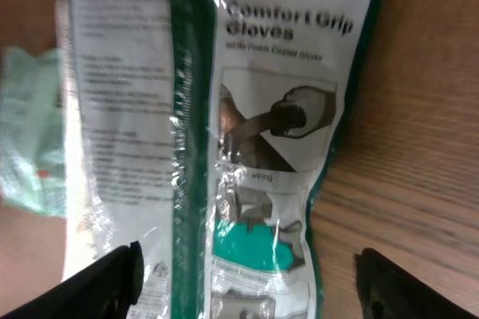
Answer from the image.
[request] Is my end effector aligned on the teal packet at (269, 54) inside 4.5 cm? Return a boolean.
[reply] False
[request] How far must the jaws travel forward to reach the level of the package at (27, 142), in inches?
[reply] Around 3.9 in to go.
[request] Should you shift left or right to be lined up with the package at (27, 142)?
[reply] For the package at (27, 142), it's left.
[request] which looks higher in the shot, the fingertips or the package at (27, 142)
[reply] The package at (27, 142) is higher in the shot.
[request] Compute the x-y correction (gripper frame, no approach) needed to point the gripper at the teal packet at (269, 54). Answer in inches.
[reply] The gripper should go 0.4 in to the right and 2.4 in up.
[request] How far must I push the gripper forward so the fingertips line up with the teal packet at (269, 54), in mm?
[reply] 50 mm from the fingertips.
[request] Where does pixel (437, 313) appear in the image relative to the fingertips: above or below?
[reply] In the image, pixel (437, 313) is below the fingertips.
